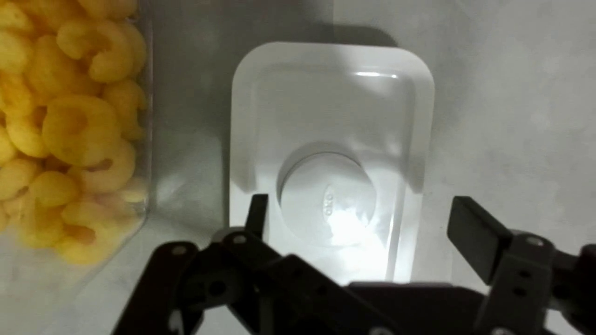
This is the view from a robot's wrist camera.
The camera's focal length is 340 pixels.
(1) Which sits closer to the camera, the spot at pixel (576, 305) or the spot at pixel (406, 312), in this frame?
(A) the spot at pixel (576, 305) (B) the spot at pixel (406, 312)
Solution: (B)
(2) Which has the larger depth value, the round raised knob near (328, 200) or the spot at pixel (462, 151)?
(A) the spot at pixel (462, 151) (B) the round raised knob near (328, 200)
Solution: (A)
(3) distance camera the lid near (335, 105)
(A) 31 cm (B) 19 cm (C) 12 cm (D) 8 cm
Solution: (B)
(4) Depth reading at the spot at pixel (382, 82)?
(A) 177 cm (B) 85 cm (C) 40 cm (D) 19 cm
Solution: (D)
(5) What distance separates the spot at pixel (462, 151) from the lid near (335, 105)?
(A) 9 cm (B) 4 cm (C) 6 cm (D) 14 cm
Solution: (A)
